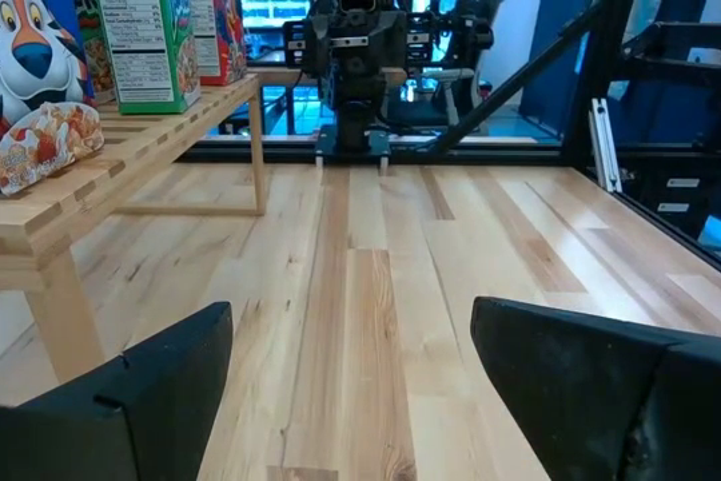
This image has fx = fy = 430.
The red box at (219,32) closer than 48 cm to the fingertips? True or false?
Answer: True
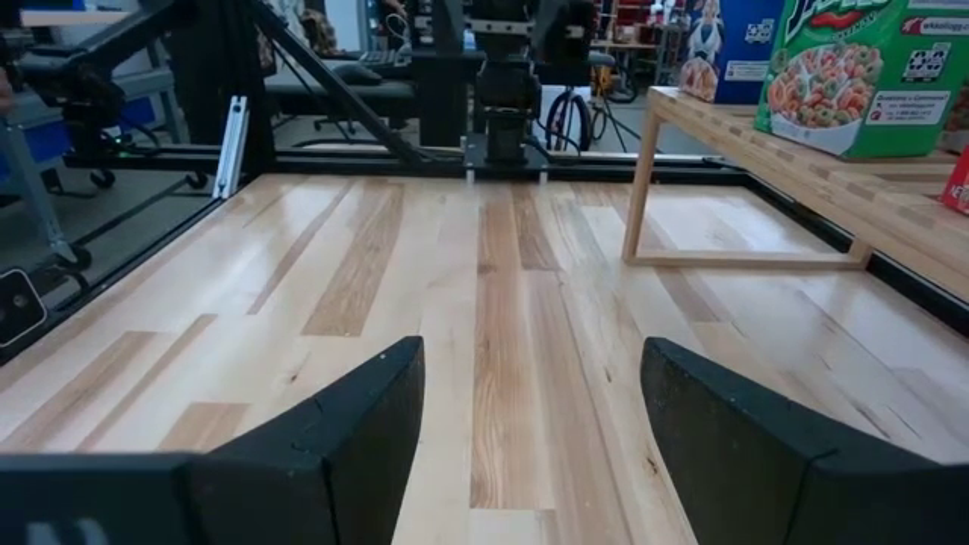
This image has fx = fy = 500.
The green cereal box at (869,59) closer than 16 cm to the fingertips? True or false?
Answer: False
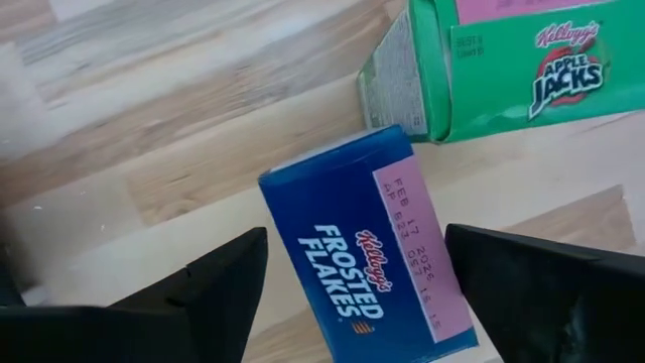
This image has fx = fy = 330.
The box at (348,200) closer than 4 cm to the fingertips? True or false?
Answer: True
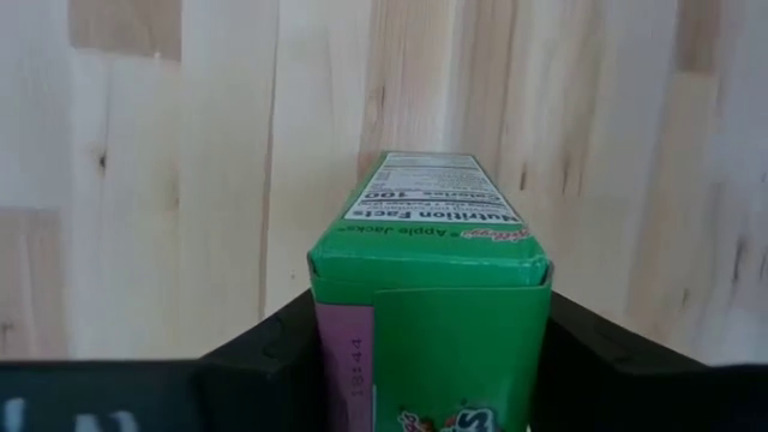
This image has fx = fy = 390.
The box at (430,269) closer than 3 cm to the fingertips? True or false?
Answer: False
